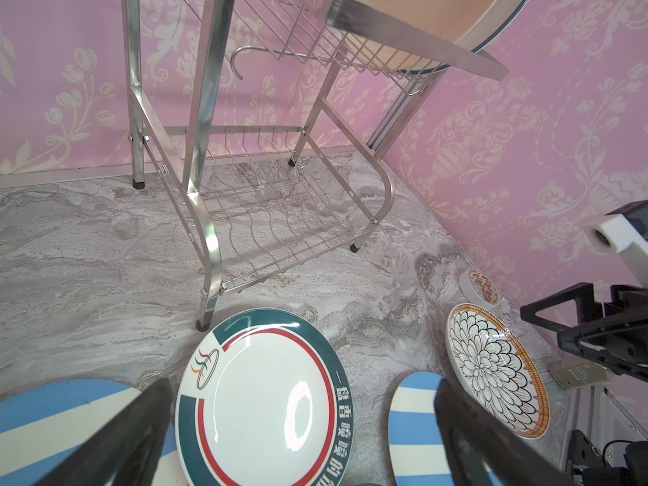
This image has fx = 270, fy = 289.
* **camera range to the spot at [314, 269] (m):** 0.47
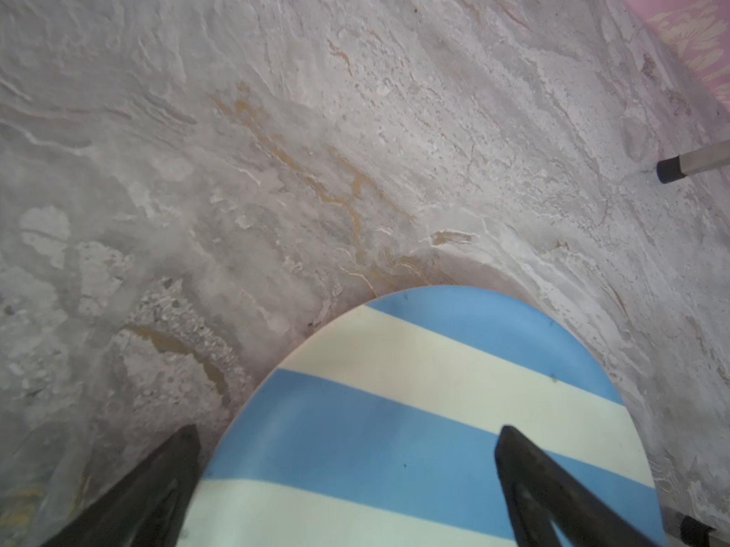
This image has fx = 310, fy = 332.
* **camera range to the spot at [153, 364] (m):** 0.09
